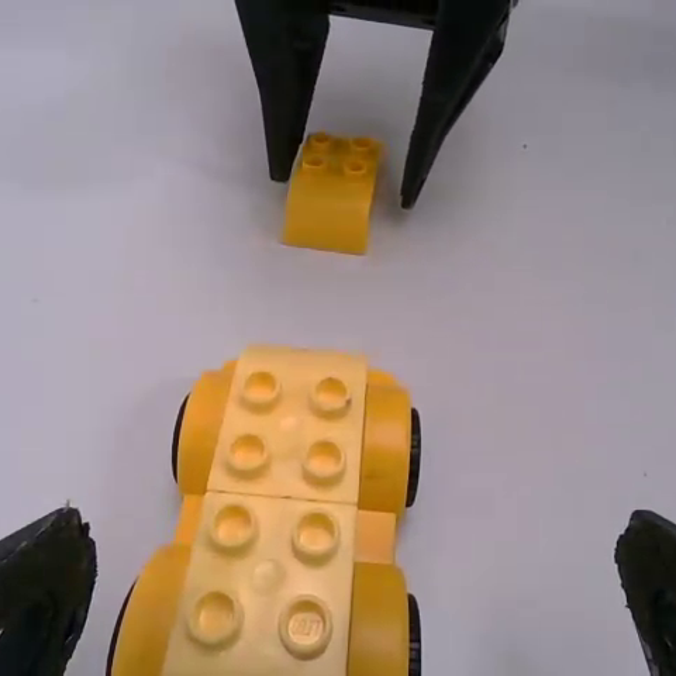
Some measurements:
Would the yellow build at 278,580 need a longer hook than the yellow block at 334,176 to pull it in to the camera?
no
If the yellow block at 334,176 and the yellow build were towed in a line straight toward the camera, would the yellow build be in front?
yes
